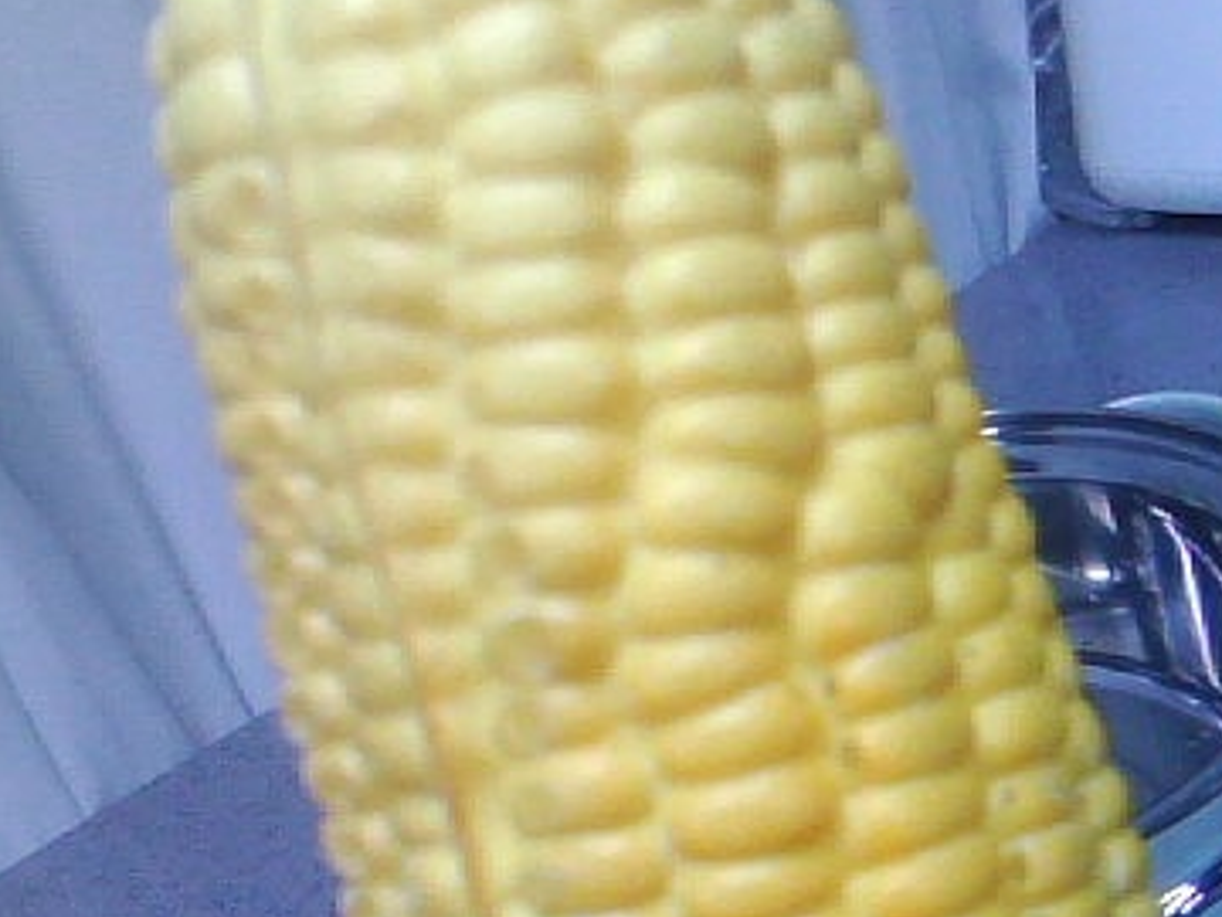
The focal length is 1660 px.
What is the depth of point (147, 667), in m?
0.754
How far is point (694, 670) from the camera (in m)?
0.083
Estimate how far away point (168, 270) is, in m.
0.707
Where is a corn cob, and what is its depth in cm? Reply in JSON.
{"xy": [734, 847], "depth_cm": 8.3}
